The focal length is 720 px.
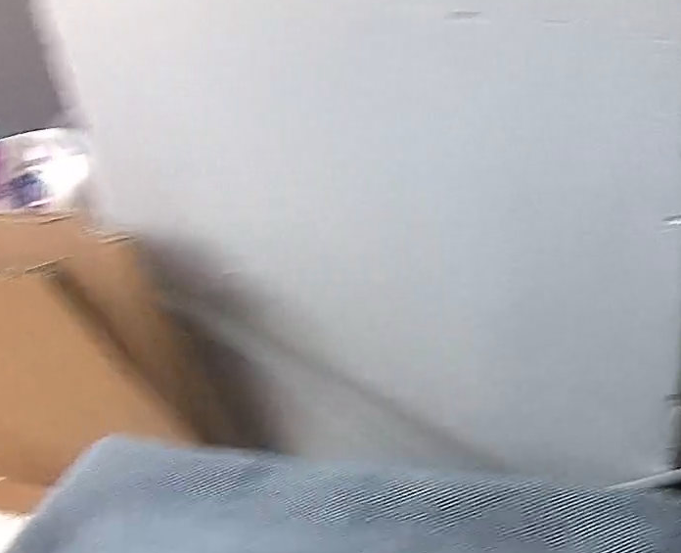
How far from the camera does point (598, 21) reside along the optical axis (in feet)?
0.630

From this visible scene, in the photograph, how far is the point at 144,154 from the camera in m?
0.285

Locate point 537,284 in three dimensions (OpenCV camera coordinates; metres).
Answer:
(0.067, 0.002, 0.245)

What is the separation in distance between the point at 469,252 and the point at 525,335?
0.038 metres

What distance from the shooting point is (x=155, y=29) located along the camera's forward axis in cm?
25.2

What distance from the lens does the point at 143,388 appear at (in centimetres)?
30.8

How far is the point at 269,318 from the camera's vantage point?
0.991 feet

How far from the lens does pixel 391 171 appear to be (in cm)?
24.6

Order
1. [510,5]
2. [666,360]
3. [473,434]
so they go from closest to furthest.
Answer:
[510,5]
[666,360]
[473,434]

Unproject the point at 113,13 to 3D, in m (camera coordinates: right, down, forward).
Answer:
(-0.087, -0.100, 0.255)

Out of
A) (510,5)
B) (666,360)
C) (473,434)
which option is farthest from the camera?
(473,434)

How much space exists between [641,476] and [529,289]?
0.315 ft

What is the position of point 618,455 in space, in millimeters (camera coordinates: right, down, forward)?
(109, 69, 269)

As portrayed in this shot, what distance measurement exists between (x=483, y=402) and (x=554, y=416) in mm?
28

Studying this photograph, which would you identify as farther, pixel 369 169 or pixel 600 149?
pixel 369 169

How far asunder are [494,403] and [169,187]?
0.155 m

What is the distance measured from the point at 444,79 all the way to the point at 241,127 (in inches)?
3.04

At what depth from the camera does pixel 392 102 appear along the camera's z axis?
0.760 ft

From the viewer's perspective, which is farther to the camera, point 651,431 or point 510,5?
point 651,431

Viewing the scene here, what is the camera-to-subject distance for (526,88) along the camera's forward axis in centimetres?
21.2

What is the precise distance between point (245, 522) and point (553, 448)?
0.143 meters

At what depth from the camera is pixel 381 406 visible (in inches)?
11.93

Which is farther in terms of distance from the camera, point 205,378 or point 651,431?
point 205,378
